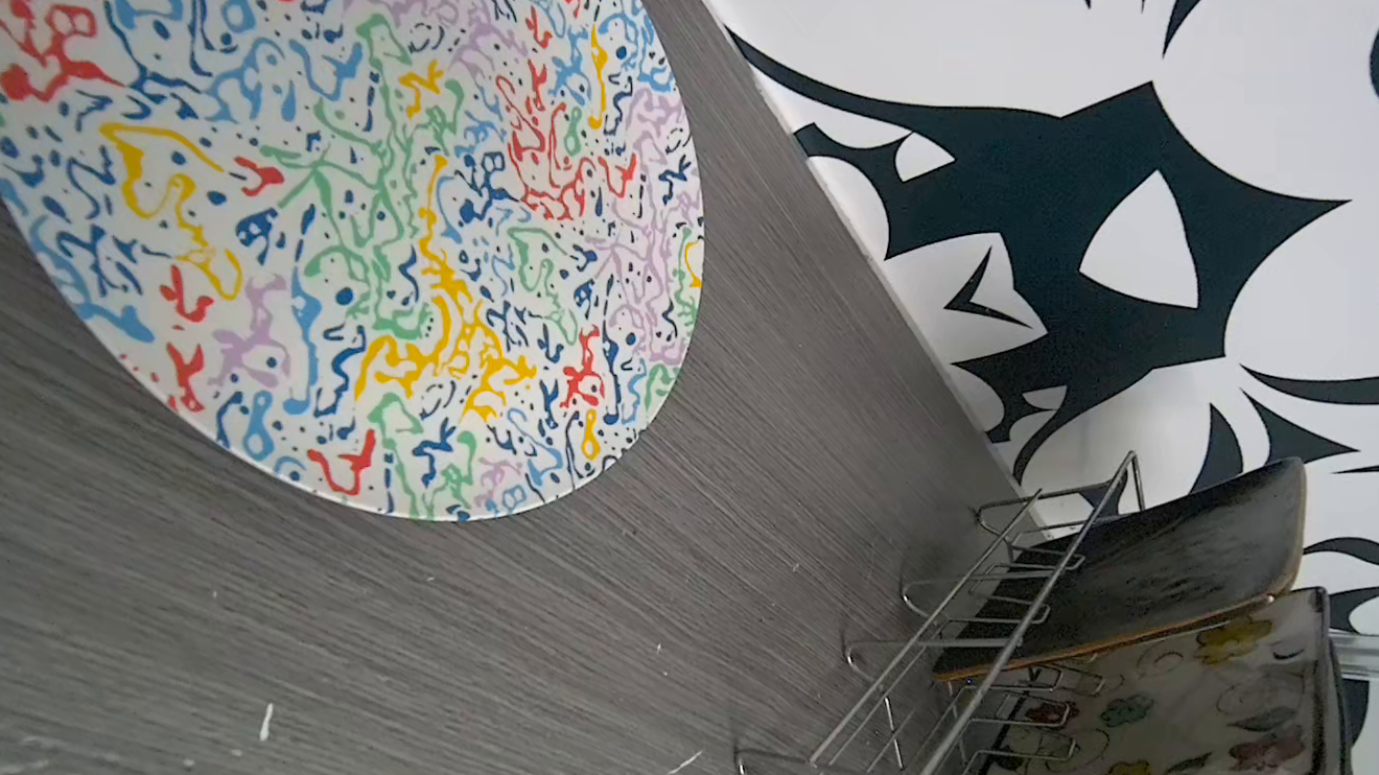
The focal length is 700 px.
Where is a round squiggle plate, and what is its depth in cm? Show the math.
Location: (330, 121)
Opposite edges: (2, 195), (699, 195)
Size in the image = 699 - 2 = 697 px
Physical size ≈ 24.9 cm
Distance from the camera = focal length × physical size / size in the image = 700 × 24.9 / 697 = 25.0 cm
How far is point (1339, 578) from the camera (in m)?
0.69
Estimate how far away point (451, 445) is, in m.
0.25
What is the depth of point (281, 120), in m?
0.22
